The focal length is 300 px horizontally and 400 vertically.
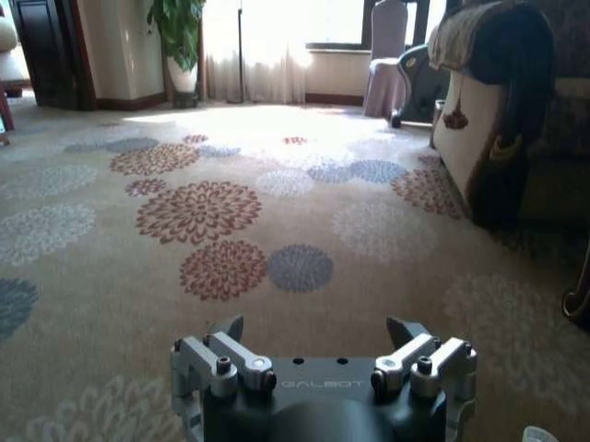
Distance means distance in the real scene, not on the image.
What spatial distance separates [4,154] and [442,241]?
8.941 ft

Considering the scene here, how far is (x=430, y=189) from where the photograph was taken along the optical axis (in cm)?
164.4

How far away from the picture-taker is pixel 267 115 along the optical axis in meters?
3.130

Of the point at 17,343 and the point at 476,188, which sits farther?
the point at 476,188

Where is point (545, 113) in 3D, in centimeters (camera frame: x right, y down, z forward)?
(92.2, -32.1, 112.6)

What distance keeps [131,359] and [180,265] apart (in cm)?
34.3

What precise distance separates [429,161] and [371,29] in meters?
2.149

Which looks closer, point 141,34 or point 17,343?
point 17,343

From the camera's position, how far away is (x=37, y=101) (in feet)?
11.316

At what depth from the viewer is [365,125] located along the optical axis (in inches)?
111.59

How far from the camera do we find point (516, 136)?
1179mm

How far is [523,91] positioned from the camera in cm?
112.8

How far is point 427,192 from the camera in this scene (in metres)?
1.614

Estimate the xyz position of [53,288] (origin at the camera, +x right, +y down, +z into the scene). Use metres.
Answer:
(-0.794, 0.148, 0.956)

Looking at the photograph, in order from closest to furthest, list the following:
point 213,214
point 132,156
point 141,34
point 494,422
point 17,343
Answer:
point 494,422
point 17,343
point 213,214
point 132,156
point 141,34

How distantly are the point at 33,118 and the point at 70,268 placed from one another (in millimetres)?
2769

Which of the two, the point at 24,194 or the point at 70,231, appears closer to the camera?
the point at 70,231

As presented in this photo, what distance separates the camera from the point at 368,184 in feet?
5.513

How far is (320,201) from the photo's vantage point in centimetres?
150.9

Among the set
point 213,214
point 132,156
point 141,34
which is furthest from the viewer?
point 141,34

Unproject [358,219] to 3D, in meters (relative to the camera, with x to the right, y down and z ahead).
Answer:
(0.264, -0.026, 1.362)

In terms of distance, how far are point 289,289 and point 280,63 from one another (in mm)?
3142

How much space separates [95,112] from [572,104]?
3.848 m
